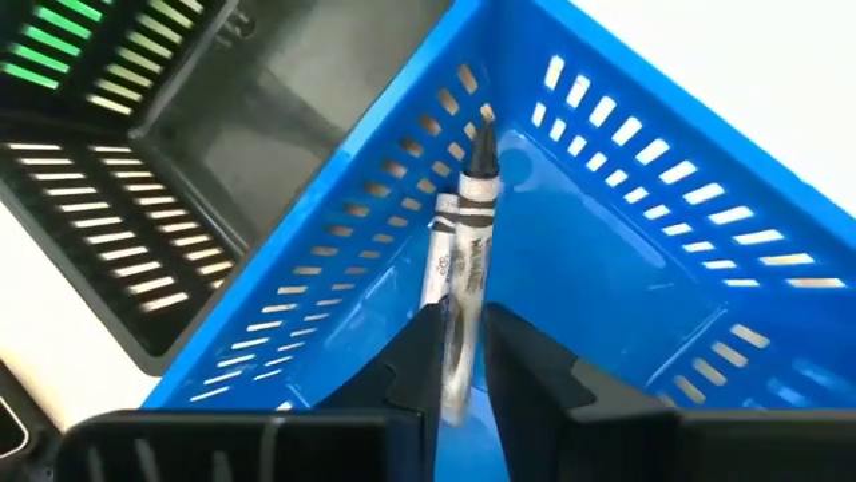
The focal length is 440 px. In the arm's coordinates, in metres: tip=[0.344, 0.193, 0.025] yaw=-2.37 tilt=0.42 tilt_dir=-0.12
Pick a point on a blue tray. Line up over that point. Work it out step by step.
Blue tray: at (676, 260)
Where the gripper would land: (467, 318)
Gap right in the picture ≈ 0.056 m
Gap up in the picture ≈ 0.012 m
Picture right, in the arm's axes = (cos(yaw), sin(yaw)) = (cos(-2.37), sin(-2.37)) = (-0.717, -0.697)
Picture up, in the arm's axes = (-sin(yaw), cos(yaw)) = (0.697, -0.717)
Move = gap right * picture right + gap up * picture up = 0.056 * (-0.717, -0.697) + 0.012 * (0.697, -0.717) = (-0.032, -0.048) m
Target = tip + move = (0.344, 0.193) + (-0.032, -0.048) = (0.312, 0.145) m
Length of the move = sqrt((-0.032)^2 + (-0.048)^2) = 0.058 m
Already lined up (within 0.02 m)? 0.058 >= 0.02, so no
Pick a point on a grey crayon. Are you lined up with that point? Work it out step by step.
Grey crayon: at (476, 238)
Where the gripper would land: (467, 318)
Gap right in the picture ≈ 0.004 m
Gap up in the picture ≈ 0.020 m
Picture right, in the arm's axes = (cos(yaw), sin(yaw)) = (cos(-2.37), sin(-2.37)) = (-0.717, -0.697)
Picture up, in the arm's axes = (-sin(yaw), cos(yaw)) = (0.697, -0.717)
Move = gap right * picture right + gap up * picture up = 0.004 * (-0.717, -0.697) + 0.020 * (0.697, -0.717) = (0.011, -0.017) m
Target = tip + move = (0.344, 0.193) + (0.011, -0.017) = (0.355, 0.176) m
Length of the move = sqrt(0.011^2 + (-0.017)^2) = 0.02025 m
Lined up (within 0.02 m)? 0.02025 >= 0.02, so no
